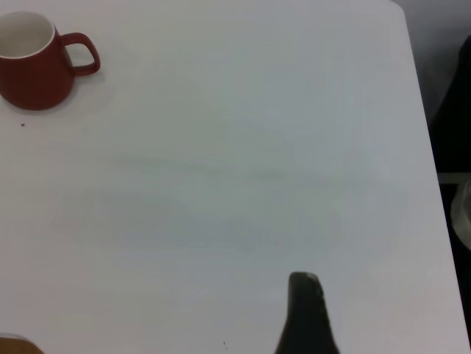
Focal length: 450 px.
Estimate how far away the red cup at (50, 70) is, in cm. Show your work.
Actual span ≈ 10.1 cm
Edges: (50, 21), (50, 108)
Apparent span = 108 − 21 = 87 px
Distance from the camera = focal length × actual span ÷ apparent span = 450 × 10.1 ÷ 87 = 52.2 cm
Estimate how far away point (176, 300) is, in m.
0.45
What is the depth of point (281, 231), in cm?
49.9
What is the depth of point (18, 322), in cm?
43.5
